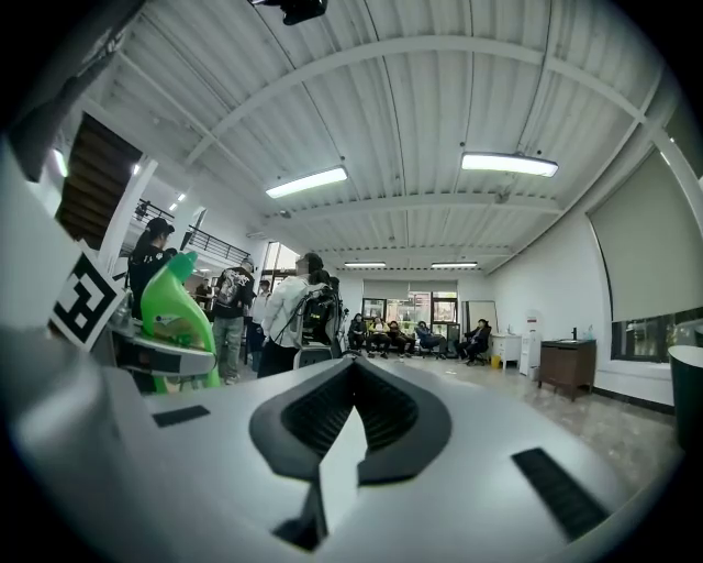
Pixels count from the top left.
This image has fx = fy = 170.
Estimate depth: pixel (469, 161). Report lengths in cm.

Maybe 131.4 cm.

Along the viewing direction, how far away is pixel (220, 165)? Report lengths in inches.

Pixel (220, 165) sits about 76.4 in away.

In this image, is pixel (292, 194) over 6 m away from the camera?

No.

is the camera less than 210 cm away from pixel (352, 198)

No.

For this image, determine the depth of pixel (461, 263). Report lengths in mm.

Looks like 3913 mm.

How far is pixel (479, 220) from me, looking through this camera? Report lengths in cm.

I'd say 265.1 cm.

